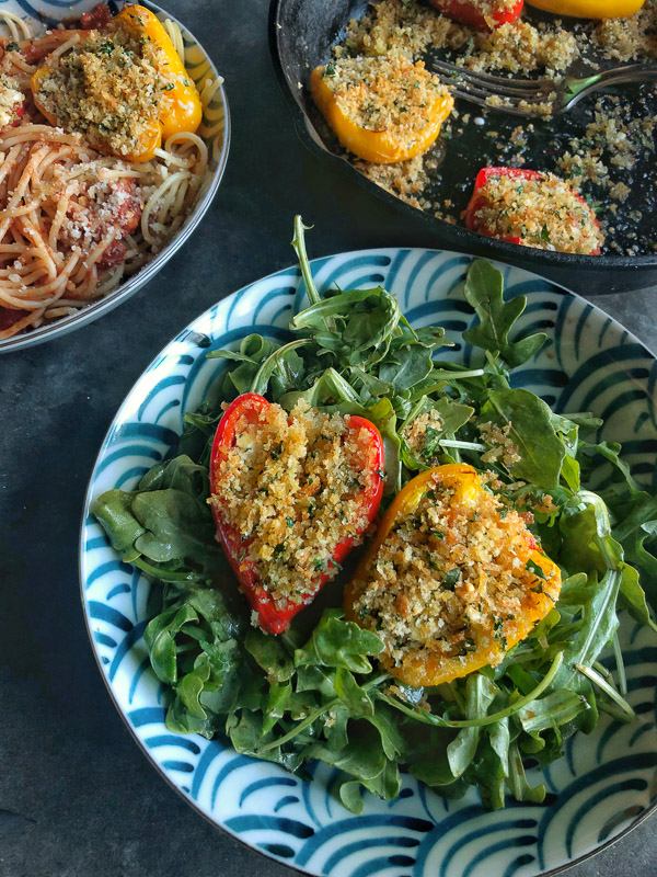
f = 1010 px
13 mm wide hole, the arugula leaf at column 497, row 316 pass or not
Nope
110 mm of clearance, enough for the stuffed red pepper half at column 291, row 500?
Yep
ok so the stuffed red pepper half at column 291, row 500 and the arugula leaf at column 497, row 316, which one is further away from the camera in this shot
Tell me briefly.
The arugula leaf.
